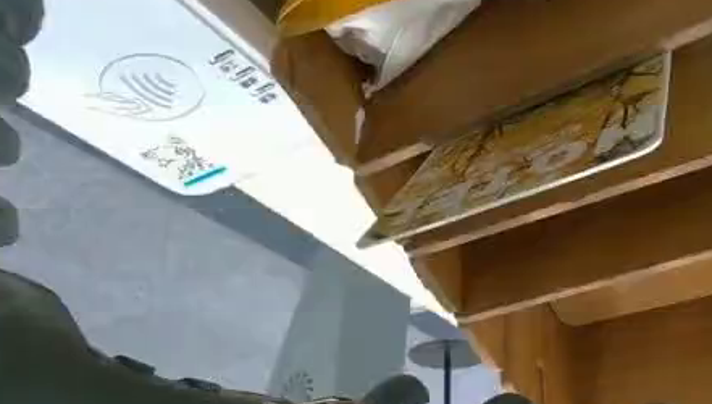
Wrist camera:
By my estimate, the surface at (x=60, y=210) is 1823 millimetres from the camera.
The straight-line distance between the surface at (x=661, y=204) and the surface at (x=636, y=15) is 52 millimetres.
From the viewpoint of this photo, the surface at (x=146, y=143) is 249 millimetres away.
From the lens, the surface at (x=457, y=256) is about 193 millimetres away.
